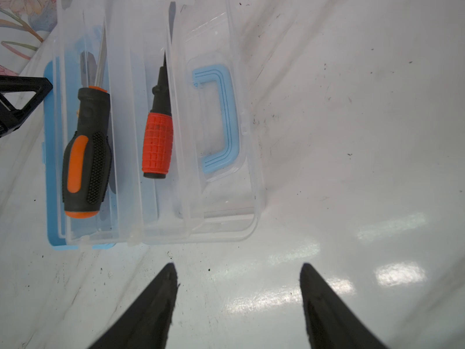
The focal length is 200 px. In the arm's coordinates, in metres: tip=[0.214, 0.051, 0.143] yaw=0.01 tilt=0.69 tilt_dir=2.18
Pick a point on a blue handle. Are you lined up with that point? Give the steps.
Blue handle: pixel (216, 73)
Going straight down, the gripper lands at: (285, 224)
Error right in the image ≈ -0.086 m
Error up in the image ≈ 0.178 m
Image right, in the arm's axes = (cos(yaw), sin(yaw)) = (cos(0.01), sin(0.01)) = (1.000, 0.010)
Image up, in the arm's axes = (-sin(yaw), cos(yaw)) = (-0.010, 1.000)
Move = error right × image right + error up × image up = -0.086 × (1.000, 0.010) + 0.178 × (-0.010, 1.000) = (-0.088, 0.177) m
Goal = tip + move = (0.214, 0.051) + (-0.088, 0.177) = (0.126, 0.228) m
Length of the move = √((-0.088)² + 0.177²) = 0.198 m
Lined up (within 0.02 m)? 0.198 ≥ 0.02, so no
